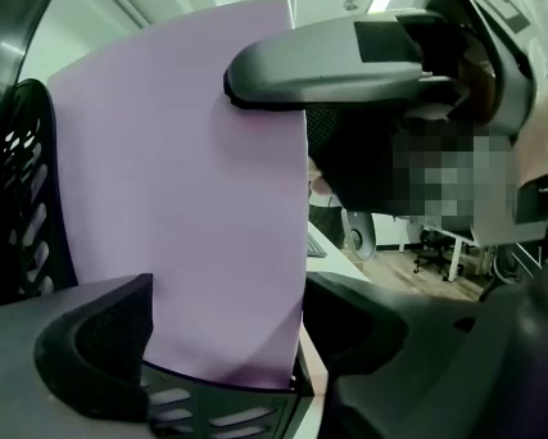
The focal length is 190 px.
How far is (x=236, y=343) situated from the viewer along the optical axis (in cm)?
9.3

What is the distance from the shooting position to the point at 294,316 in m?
0.093

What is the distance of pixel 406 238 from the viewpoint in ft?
9.827

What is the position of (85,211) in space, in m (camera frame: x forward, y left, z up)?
(0.082, 0.111, 0.000)

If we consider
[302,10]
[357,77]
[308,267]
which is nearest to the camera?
[357,77]

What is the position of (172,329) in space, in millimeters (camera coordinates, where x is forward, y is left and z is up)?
(92, 51, -62)

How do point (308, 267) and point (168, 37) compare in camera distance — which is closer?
point (168, 37)

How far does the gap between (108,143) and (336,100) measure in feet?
0.385

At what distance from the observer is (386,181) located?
0.123 metres

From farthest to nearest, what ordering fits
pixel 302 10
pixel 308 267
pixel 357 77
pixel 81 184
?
pixel 302 10 > pixel 308 267 > pixel 81 184 > pixel 357 77

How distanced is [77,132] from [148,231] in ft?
0.262

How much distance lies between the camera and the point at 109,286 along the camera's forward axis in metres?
0.065

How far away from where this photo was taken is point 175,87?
70mm

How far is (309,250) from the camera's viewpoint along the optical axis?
670 millimetres

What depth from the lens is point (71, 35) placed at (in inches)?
7.95

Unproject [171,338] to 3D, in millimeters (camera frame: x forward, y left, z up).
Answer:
(92, 52, -68)

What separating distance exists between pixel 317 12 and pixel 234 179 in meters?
2.960

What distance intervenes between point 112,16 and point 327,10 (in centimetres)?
255.5

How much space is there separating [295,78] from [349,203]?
0.095m

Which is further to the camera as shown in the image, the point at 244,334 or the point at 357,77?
the point at 244,334

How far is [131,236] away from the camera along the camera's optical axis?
0.087m

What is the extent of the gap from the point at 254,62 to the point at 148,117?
61 millimetres
